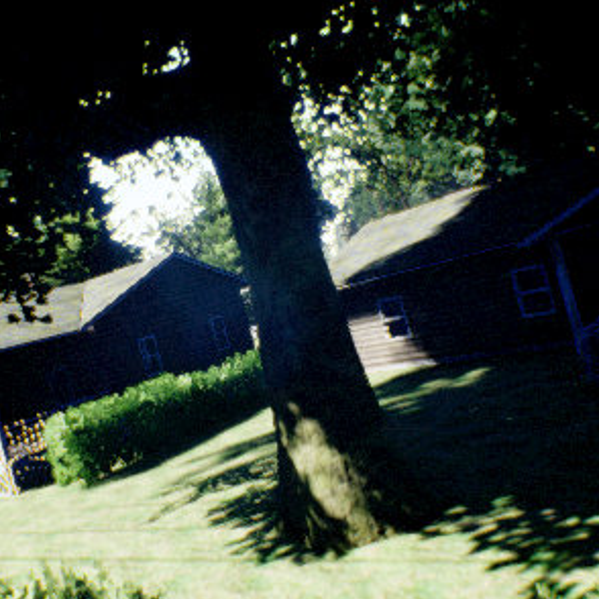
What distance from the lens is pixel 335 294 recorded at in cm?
1043

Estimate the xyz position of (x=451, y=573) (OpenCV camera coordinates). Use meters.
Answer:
(1.85, 3.44, 8.43)

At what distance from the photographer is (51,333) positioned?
21.1 meters

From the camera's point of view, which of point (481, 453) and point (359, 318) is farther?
point (359, 318)

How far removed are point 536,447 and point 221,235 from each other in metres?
58.2

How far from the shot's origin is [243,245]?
10.4m

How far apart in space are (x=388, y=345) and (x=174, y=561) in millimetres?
15191

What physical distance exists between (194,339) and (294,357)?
745 inches

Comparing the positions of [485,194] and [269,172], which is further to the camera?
[485,194]

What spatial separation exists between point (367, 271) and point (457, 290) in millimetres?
3131

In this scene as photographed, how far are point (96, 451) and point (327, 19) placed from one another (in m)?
14.0

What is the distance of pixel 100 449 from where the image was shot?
17936 millimetres

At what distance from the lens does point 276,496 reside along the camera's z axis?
13.2m

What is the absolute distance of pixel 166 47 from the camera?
755 inches

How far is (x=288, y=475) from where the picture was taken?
10.5 m

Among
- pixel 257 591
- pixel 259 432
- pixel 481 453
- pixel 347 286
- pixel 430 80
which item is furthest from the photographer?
pixel 430 80

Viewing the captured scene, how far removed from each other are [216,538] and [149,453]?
28.8ft

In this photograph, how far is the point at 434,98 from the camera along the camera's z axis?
34.1 m

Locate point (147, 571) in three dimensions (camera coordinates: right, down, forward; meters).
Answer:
(-2.60, 4.59, 10.71)

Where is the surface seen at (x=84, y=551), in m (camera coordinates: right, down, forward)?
(-4.31, 5.01, 12.49)

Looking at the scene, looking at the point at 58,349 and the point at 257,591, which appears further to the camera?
the point at 58,349

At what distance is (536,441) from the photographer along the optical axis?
42.1 feet

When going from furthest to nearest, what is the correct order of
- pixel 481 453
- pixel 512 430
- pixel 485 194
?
pixel 485 194
pixel 512 430
pixel 481 453
